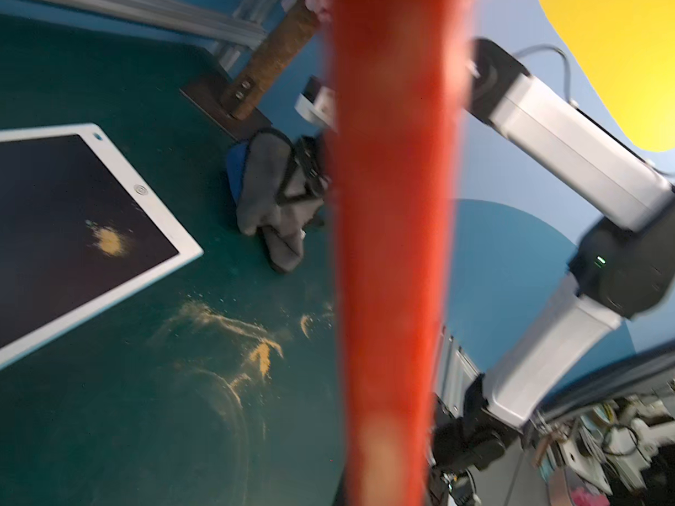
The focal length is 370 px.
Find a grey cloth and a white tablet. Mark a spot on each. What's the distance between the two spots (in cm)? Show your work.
Grey cloth: pixel (270, 217), depth ≈ 47.9 cm
White tablet: pixel (16, 228), depth ≈ 30.7 cm
Gap across the image ≈ 15.9 cm
Depth gap = 47.9 - 30.7 = 17.2 cm
Straight-line distance = sqrt(gap across the image^2 + depth gap^2) = sqrt(15.9^2 + 17.2^2) = 23.4 cm
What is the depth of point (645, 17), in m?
0.56
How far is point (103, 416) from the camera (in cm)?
28.3
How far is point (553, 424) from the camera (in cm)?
78.7
